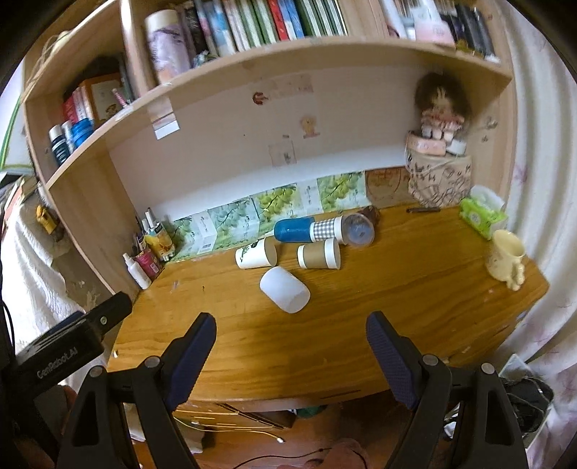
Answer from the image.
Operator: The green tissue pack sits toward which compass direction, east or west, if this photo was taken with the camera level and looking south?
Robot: West.
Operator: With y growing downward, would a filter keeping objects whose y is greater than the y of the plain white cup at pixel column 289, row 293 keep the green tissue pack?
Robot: No.
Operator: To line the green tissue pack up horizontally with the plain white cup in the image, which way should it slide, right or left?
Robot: Left.
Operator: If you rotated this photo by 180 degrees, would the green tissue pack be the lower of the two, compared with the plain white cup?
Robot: Yes.
